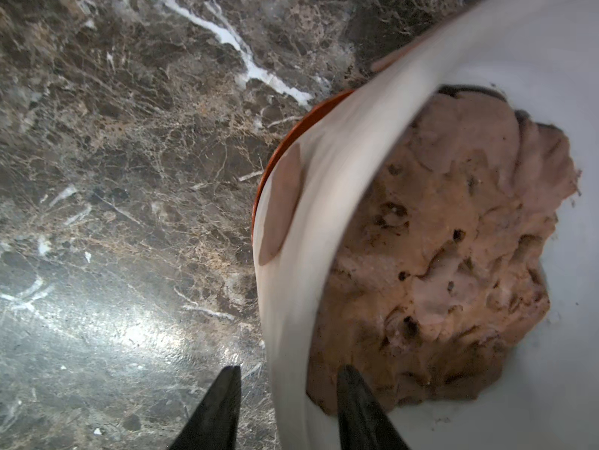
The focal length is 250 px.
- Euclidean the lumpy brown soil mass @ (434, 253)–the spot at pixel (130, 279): 22.9 centimetres.
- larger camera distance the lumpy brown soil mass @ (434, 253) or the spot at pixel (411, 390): The spot at pixel (411, 390).
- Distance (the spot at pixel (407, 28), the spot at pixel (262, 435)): 40.1 centimetres.
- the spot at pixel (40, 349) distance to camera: 19.6 centimetres.
